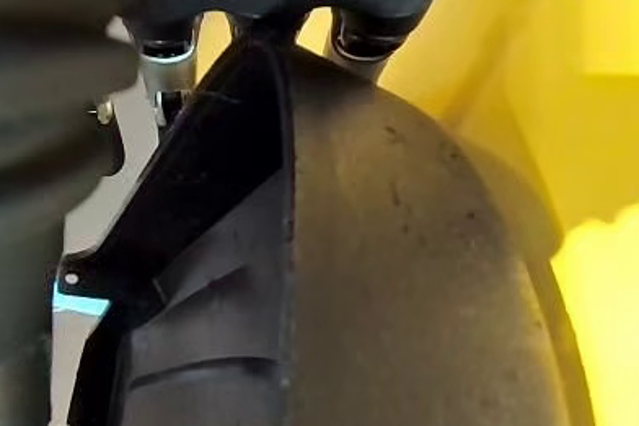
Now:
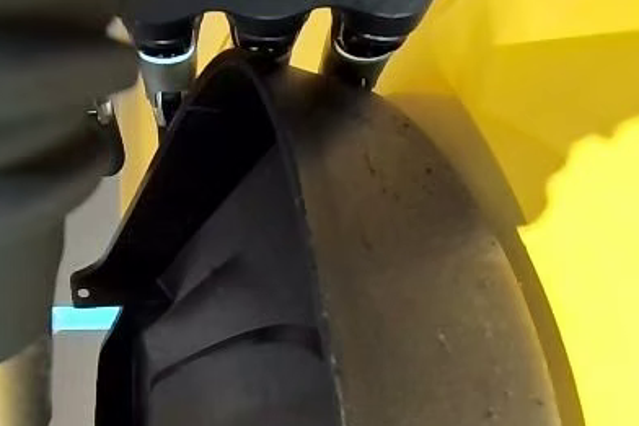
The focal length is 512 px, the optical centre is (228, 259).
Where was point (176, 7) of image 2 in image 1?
on the gripper
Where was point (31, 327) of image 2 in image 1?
on the gripper
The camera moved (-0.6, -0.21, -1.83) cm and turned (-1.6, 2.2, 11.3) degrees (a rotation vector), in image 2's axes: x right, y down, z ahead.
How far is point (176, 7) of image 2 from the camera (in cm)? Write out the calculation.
Same point in image 1: it moves with the camera, so can't triangulate
Depth ≈ 9.2 cm
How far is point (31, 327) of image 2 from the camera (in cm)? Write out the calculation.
Same point in image 1: it moves with the camera, so can't triangulate
Depth ≈ 7.7 cm
